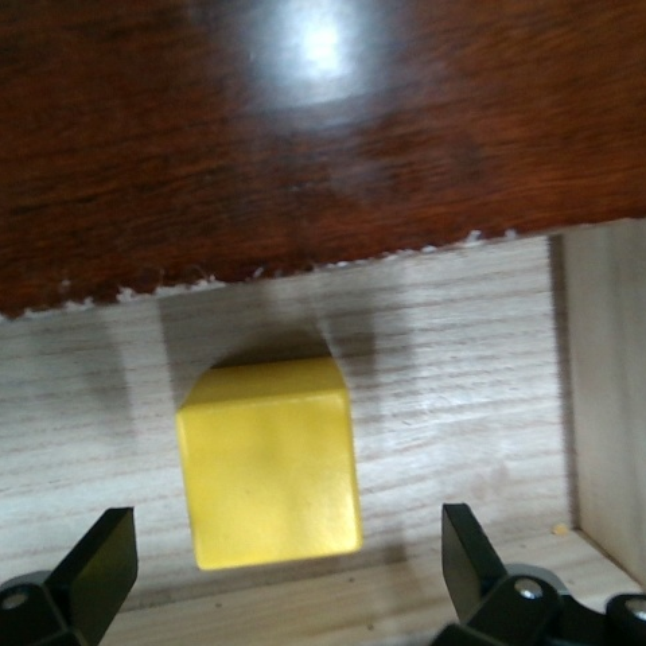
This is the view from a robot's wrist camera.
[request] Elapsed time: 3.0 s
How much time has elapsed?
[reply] 3.0 seconds
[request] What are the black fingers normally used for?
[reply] Gripping and picking things up
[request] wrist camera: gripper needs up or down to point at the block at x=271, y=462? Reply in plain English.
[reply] Up in the wrist-cam view.
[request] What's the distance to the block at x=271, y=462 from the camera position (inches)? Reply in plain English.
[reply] Close to 5.7 inches.
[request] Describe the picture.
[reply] A yellow block sits in a pale wooden drawer or box beneath a glossy dark brown wooden panel, with two black gripper fingers at the bottom edges.
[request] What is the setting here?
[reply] It is the inside of an open drawer or box made of pale wood.
